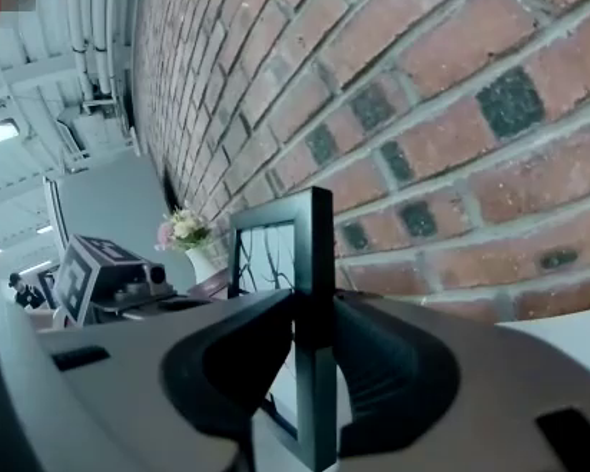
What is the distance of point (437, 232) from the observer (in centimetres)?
18.0

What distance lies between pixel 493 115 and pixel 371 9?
0.14 m

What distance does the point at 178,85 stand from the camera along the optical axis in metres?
0.50

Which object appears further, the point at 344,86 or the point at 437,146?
the point at 344,86

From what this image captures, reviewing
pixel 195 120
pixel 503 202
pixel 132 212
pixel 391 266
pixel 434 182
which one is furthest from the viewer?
pixel 132 212

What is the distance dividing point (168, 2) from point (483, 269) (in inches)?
38.19

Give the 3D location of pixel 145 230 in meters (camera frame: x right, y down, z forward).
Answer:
(-0.704, 0.006, 0.934)

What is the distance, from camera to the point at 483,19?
67 millimetres

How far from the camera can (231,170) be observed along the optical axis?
1.443 ft

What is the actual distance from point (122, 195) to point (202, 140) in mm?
702

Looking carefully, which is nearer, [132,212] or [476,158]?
[476,158]

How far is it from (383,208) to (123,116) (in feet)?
8.86

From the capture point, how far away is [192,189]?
75.5 cm

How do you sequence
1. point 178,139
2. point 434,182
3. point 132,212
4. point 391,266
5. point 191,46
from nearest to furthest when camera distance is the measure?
point 434,182 < point 391,266 < point 191,46 < point 178,139 < point 132,212

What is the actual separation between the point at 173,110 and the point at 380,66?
2.444 ft

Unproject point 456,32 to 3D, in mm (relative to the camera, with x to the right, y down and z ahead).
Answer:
(117, -140, 85)

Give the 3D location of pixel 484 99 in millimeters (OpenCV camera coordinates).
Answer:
(136, -90, 100)

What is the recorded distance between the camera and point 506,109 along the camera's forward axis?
92 millimetres

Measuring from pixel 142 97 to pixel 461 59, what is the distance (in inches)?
68.19

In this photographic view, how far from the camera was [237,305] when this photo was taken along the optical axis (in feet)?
0.31

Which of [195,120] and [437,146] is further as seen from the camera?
[195,120]

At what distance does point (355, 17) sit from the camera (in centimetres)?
12.7

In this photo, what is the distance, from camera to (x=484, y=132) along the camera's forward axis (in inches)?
4.40
